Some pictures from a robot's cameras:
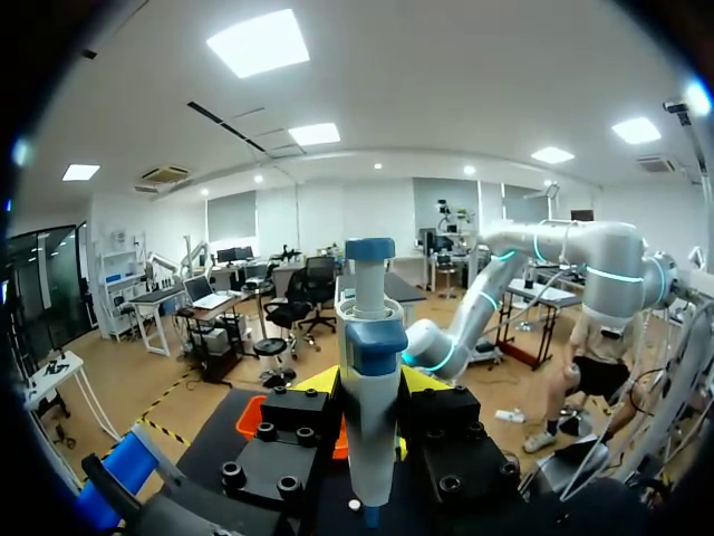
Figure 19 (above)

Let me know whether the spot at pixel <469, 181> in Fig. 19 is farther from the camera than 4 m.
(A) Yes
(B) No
A
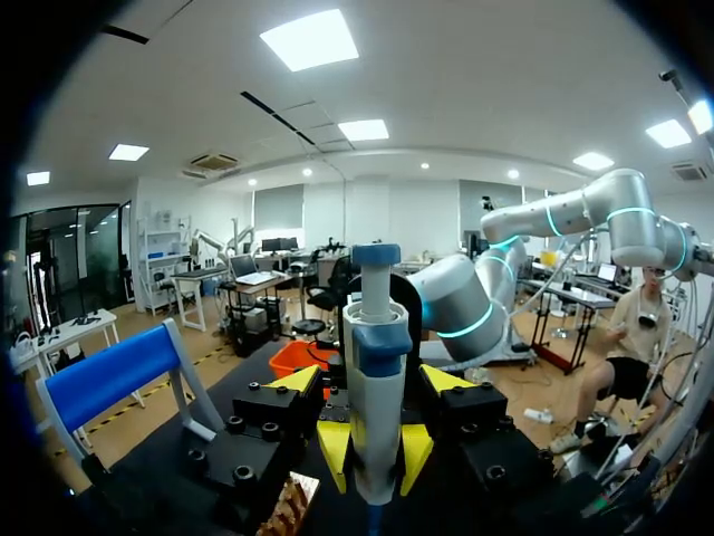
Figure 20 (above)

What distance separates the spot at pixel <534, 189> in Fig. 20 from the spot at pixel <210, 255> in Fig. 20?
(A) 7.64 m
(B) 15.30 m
A
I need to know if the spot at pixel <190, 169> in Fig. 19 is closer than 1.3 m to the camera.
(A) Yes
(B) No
B
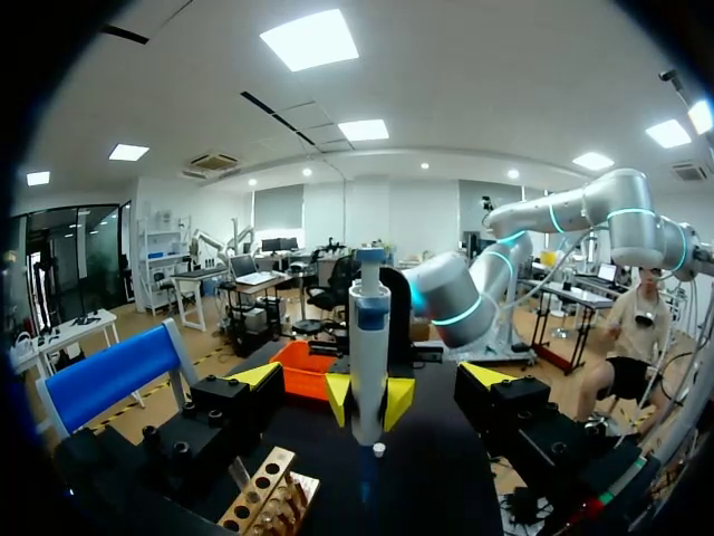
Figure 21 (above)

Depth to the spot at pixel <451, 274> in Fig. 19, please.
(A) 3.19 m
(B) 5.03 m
B
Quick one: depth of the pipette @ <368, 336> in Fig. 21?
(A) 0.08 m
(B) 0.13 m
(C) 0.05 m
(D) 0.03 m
B
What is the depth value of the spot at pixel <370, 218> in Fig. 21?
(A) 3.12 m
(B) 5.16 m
B
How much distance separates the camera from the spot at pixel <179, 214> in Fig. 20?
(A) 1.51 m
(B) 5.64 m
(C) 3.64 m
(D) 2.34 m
C
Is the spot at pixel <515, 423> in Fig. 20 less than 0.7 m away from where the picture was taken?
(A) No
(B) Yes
A
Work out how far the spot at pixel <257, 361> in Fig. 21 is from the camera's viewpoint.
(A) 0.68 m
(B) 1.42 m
A
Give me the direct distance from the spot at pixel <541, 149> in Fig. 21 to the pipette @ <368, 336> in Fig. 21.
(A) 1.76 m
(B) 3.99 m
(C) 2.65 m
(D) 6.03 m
B
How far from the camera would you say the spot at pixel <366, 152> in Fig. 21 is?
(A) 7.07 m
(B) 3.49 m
B
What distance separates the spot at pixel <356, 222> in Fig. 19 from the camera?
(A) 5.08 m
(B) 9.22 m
A
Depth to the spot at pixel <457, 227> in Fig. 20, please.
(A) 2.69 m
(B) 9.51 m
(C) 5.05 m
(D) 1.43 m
C
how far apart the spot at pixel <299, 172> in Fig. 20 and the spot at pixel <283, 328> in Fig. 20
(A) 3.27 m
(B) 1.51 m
A
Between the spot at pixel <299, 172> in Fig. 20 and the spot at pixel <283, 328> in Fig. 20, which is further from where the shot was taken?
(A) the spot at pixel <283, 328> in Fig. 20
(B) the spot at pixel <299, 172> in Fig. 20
B
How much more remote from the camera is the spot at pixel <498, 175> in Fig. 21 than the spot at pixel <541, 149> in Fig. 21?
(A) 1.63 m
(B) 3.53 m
A
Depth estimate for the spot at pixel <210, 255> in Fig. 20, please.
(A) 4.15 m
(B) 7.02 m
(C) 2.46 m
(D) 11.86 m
A
